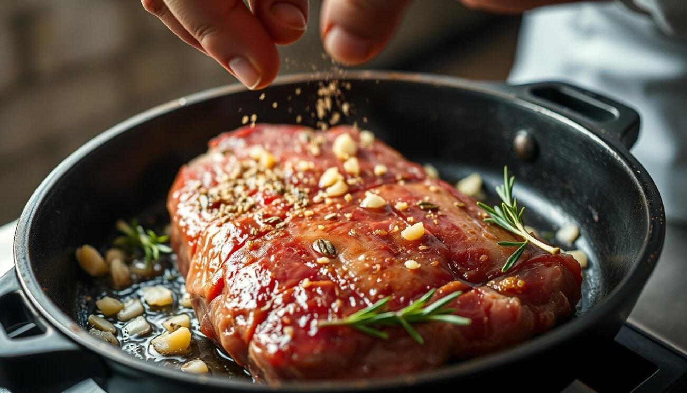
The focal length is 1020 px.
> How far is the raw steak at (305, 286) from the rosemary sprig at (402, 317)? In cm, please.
They're about 4.2 cm apart.
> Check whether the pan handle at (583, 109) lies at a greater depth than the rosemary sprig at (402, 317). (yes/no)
Yes.
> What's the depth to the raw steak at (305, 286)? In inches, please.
Close to 16.0 in.
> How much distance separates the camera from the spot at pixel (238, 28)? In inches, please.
It's 16.8 in away.
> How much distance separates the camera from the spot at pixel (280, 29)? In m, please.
It's about 0.448 m away.
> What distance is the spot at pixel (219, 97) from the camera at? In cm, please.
55.8 cm from the camera.
